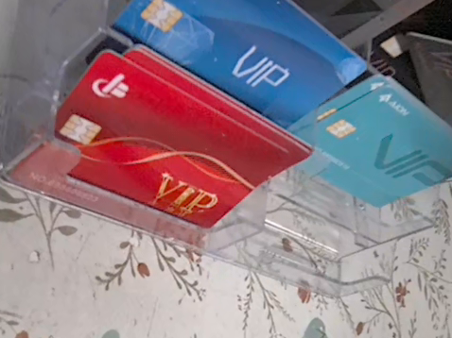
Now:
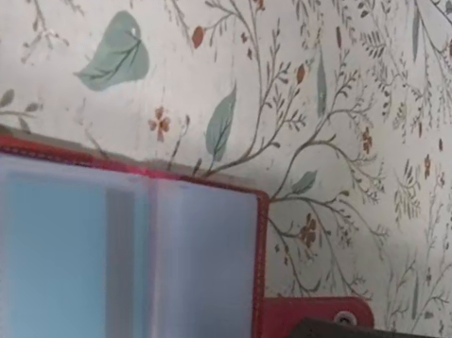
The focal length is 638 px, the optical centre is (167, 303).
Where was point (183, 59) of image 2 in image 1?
out of view
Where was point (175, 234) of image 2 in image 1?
out of view
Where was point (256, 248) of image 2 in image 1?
out of view
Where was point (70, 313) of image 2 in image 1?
out of view
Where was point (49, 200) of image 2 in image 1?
out of view
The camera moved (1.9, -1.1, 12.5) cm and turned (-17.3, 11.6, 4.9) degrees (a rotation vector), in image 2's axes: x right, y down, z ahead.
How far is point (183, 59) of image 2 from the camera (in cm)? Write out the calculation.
Same point in image 1: out of view, so can't triangulate
Depth ≈ 21.9 cm
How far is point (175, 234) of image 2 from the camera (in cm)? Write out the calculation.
Same point in image 1: out of view, so can't triangulate
Depth ≈ 20.7 cm
